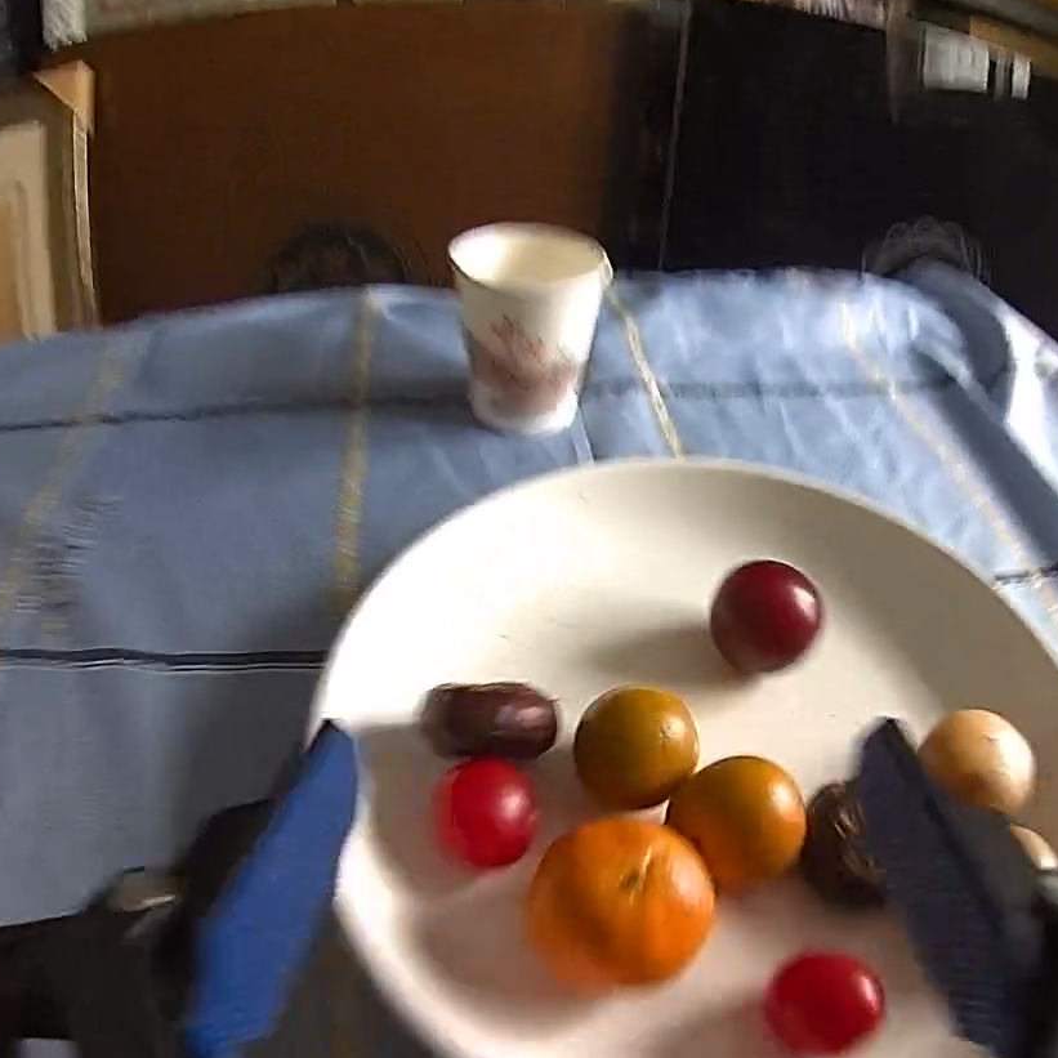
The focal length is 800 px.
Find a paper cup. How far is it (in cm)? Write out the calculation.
Location: (522, 392)
Endpoints: (464, 329), (594, 329)
Apparent size = 594 - 464 = 130 px
Real size ≈ 6.0 cm
Distance = focal length * real size / apparent size = 800 * 6.0 / 130 = 36.9 cm
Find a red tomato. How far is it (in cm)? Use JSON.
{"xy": [822, 1003], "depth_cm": 16.6}
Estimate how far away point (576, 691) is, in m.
0.268
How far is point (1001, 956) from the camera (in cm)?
6.6
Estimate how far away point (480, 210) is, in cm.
111.1
